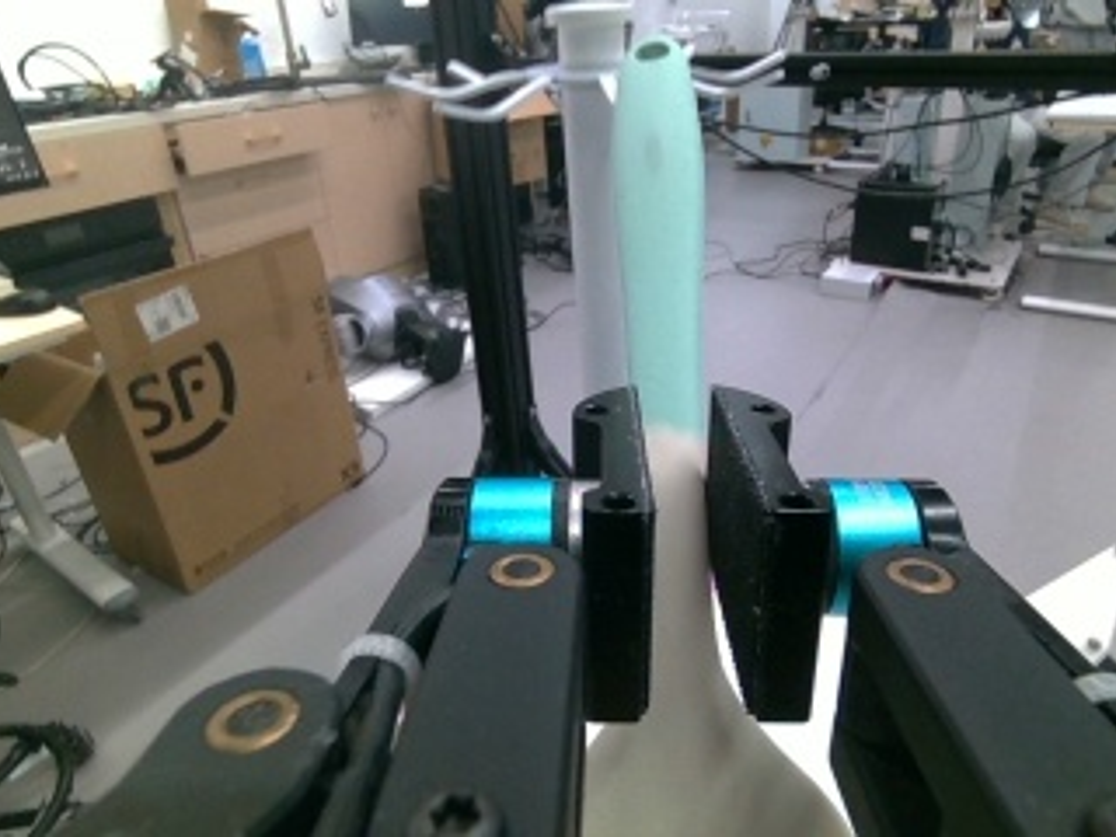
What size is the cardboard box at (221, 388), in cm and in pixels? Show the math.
Actual size ≈ 60.6 cm
Edge pixels: (87, 483), (327, 315)
Size in pixels = √((327 − 87)² + (483 − 315)²) = 293 px
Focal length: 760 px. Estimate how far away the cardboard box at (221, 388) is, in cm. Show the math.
Depth = focal length × actual size ÷ size in pixels = 760 × 60.6 ÷ 293 = 157.2 cm
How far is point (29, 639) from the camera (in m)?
1.48
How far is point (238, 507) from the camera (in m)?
1.65
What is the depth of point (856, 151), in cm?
511.7
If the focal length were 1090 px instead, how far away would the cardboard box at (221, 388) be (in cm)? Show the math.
Depth = focal length × actual size ÷ size in pixels = 1090 × 60.6 ÷ 293 = 225.4 cm
